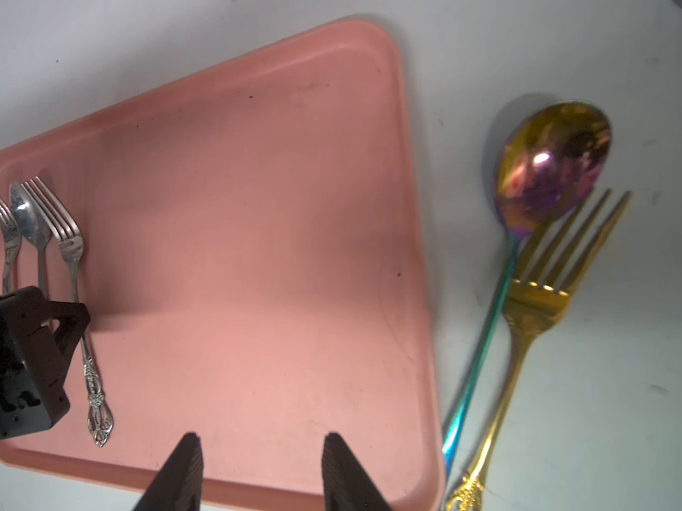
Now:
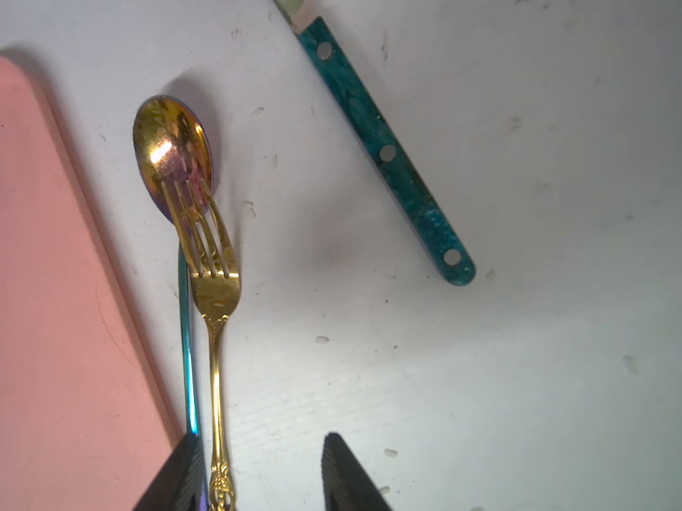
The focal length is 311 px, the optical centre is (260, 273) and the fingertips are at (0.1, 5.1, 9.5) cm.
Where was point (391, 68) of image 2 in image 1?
out of view
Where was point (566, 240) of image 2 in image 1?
out of view
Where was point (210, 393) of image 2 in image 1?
[491, 406]
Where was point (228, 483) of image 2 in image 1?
[476, 502]
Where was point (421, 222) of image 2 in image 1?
out of view
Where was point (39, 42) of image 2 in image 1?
[397, 18]
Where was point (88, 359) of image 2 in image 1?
[345, 327]
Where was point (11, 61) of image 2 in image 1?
[383, 32]
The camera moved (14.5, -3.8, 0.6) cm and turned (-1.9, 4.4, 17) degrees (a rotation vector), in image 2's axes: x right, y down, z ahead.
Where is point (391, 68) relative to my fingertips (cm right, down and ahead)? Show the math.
Match in image 1: out of view, so can't triangulate
Depth ≈ 12.8 cm
Right of the camera ≈ 5.4 cm
Down from the camera ≈ -7.9 cm
Offset = (right, down, depth) - fingertips = (5.4, -7.9, 12.8) - (0.1, 5.1, 9.5) = (5.3, -13.0, 3.3) cm
Between the fingers? no
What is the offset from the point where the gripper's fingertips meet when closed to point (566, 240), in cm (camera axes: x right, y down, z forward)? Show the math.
Match in image 1: out of view, so can't triangulate
Depth ≈ 11.9 cm
Right of the camera = (x - centre x) · depth / focal length = (566 - 260) · 11.9 / 311 = 11.7 cm
Down from the camera = (y - centre y) · depth / focal length = (240 - 273) · 11.9 / 311 = -1.3 cm
Offset = (right, down, depth) - fingertips = (11.7, -1.3, 11.9) - (0.1, 5.1, 9.5) = (11.6, -6.4, 2.4) cm
Between the fingers? no
